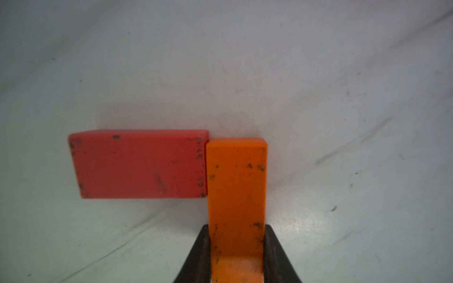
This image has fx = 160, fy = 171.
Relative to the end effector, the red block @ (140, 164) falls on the left.
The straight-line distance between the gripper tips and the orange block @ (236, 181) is 41 mm.
